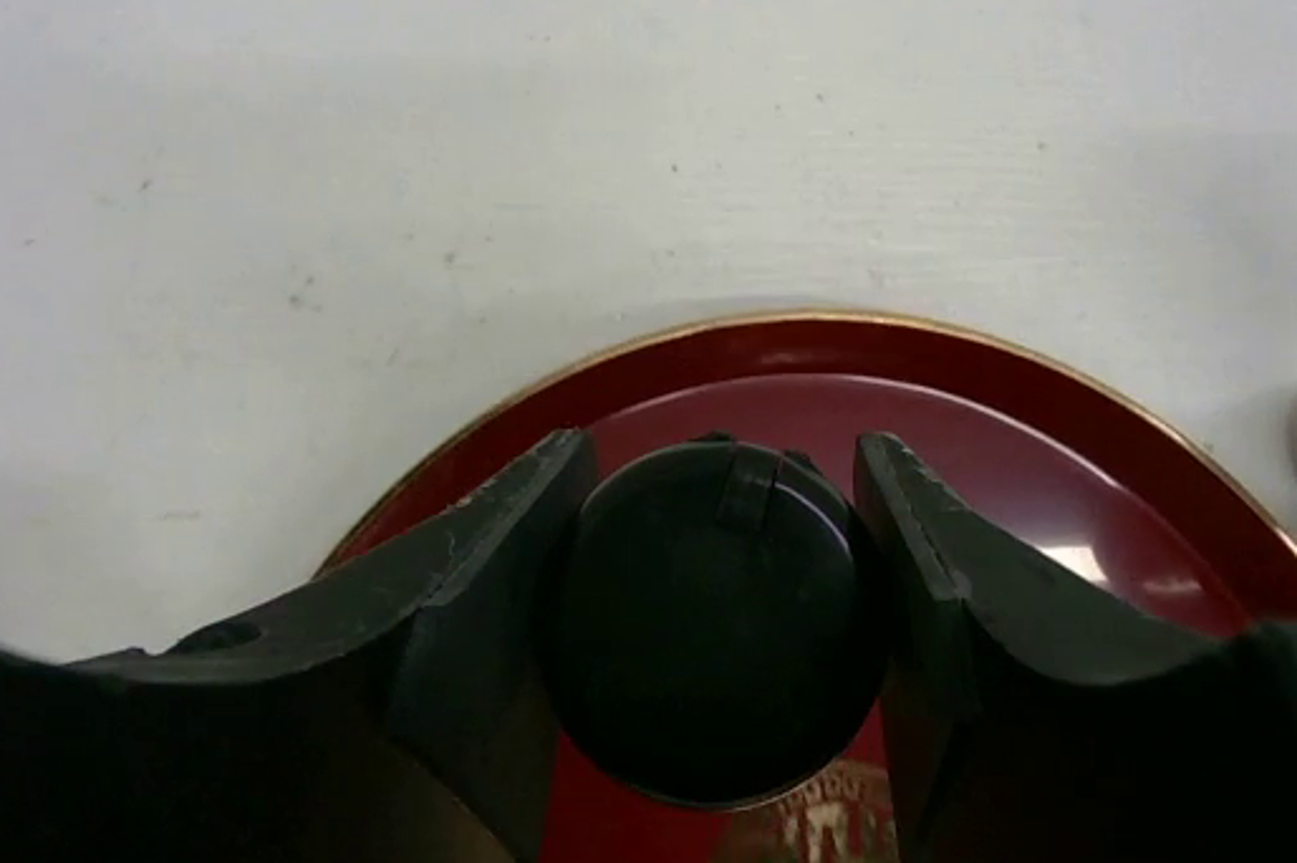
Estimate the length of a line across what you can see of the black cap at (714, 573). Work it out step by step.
Real size ≈ 4.1 cm
Edges: (714, 440), (714, 806)
Size in the image = 806 - 440 = 366 px
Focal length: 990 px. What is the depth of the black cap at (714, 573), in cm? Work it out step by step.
Depth = focal length * real size / size in the image = 990 * 4.1 / 366 = 11.1 cm
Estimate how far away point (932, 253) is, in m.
0.309
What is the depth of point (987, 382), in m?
0.281
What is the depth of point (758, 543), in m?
0.113
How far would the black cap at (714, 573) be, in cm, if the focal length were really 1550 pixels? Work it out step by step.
Depth = focal length * real size / size in the image = 1550 * 4.1 / 366 = 17.4 cm
